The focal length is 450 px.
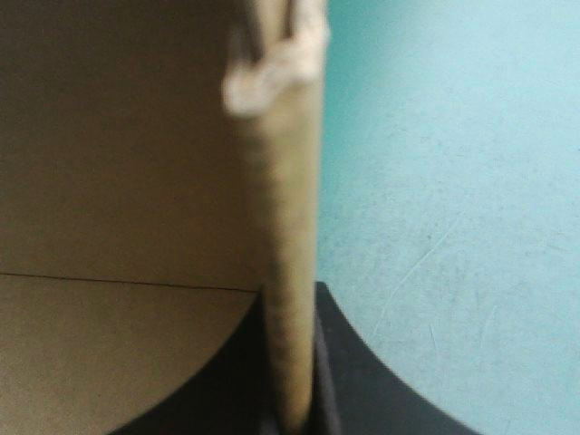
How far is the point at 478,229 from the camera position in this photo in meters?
0.258

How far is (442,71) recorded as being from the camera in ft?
1.089

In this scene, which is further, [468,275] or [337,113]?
[337,113]

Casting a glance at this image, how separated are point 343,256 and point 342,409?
19.2cm

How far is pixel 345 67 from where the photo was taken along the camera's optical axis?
34.2 cm

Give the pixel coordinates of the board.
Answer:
(291, 227)

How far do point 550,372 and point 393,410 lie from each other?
192 mm

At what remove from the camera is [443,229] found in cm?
26.0

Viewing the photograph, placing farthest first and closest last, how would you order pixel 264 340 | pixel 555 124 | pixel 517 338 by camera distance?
1. pixel 555 124
2. pixel 517 338
3. pixel 264 340

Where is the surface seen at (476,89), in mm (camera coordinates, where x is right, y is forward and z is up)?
(133, 319, 76)

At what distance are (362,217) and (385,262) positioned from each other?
3.1 cm

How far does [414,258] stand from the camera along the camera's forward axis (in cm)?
25.2

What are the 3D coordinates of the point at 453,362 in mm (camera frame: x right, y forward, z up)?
(80, 220, -81)

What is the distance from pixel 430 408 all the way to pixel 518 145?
26.4 centimetres

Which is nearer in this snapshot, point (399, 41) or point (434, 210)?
point (434, 210)

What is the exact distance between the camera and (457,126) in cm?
30.2

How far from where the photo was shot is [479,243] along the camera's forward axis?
25.4 centimetres

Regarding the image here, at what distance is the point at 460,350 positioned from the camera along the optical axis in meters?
0.223
